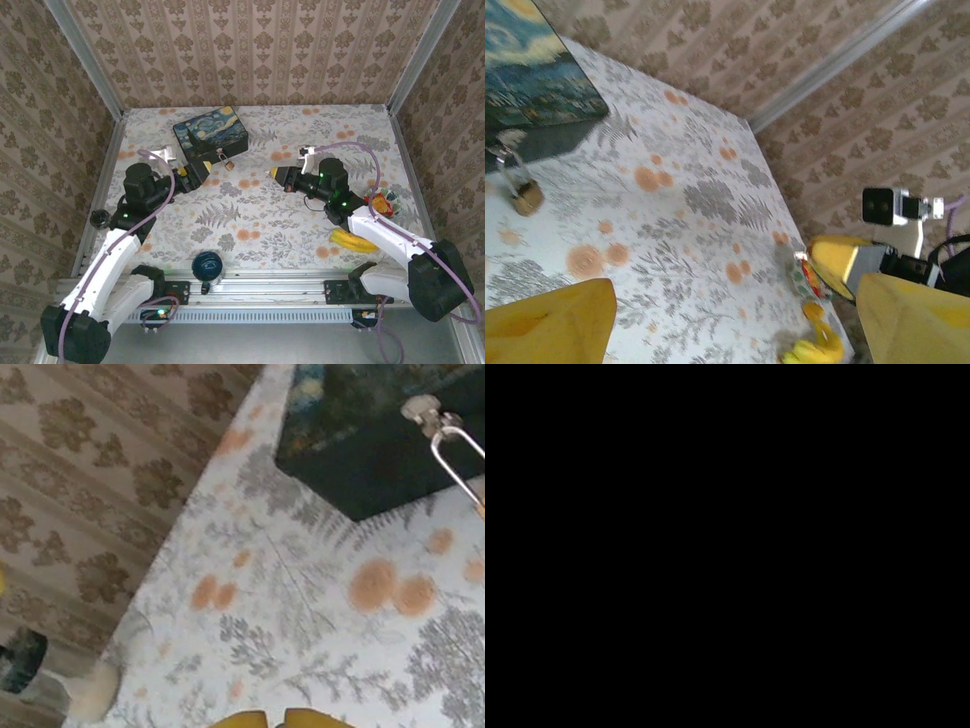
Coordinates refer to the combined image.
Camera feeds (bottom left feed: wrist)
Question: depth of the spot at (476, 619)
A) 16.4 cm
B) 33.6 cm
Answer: B)

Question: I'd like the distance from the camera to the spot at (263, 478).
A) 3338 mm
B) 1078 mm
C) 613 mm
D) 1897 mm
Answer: C)

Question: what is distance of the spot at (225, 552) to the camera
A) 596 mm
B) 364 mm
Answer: A)

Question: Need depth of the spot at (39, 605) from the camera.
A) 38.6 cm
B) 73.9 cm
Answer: B)

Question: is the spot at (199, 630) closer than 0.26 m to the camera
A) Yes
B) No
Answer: B)

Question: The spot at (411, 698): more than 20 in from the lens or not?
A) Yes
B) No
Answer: B)

